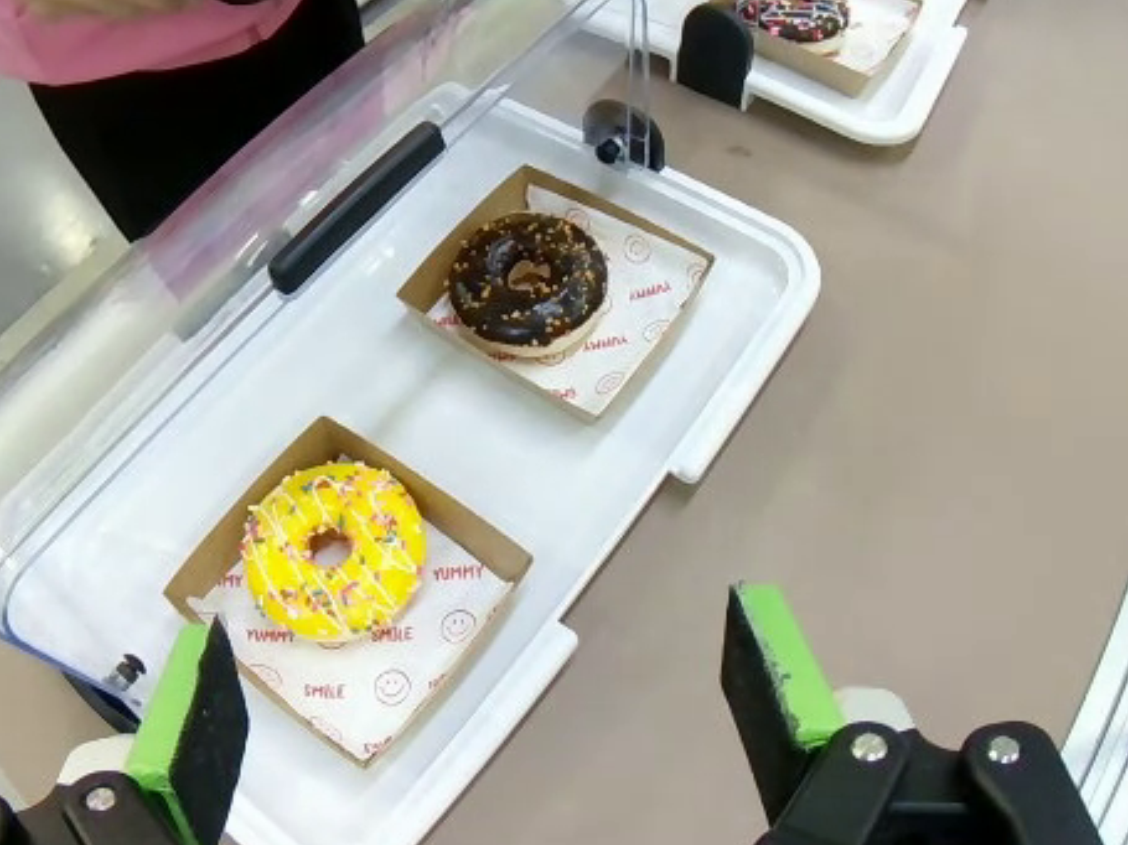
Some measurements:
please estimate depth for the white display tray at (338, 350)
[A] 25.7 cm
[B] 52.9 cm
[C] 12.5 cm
B
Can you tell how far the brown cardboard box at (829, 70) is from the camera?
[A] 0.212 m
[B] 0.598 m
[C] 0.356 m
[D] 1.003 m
B
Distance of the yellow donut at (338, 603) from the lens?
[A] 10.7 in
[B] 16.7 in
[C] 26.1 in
B
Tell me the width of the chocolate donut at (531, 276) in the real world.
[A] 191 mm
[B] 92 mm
B
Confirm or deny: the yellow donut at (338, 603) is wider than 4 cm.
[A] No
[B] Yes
B
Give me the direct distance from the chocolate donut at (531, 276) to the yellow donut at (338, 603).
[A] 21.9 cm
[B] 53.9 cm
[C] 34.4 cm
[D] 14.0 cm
A
